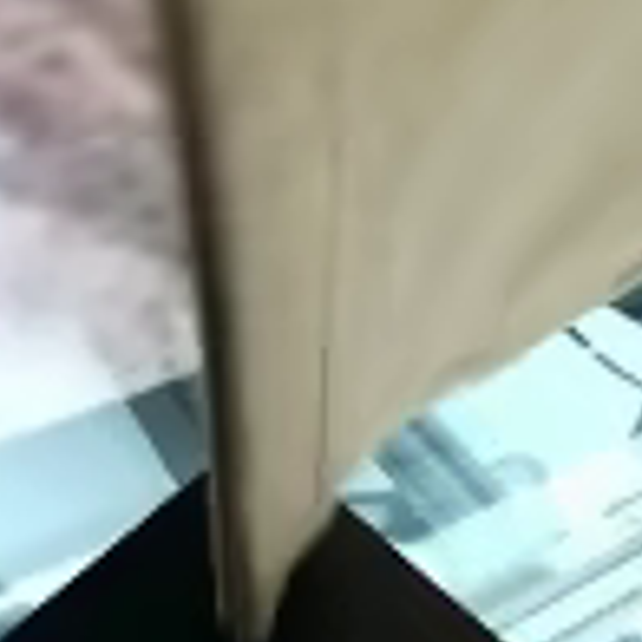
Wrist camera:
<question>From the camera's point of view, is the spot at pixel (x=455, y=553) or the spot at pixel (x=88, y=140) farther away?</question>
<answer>the spot at pixel (x=455, y=553)</answer>
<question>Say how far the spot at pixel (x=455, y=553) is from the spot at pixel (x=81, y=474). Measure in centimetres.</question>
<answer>16 centimeters</answer>
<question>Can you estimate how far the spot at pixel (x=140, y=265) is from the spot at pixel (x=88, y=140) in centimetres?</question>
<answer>3 centimeters</answer>
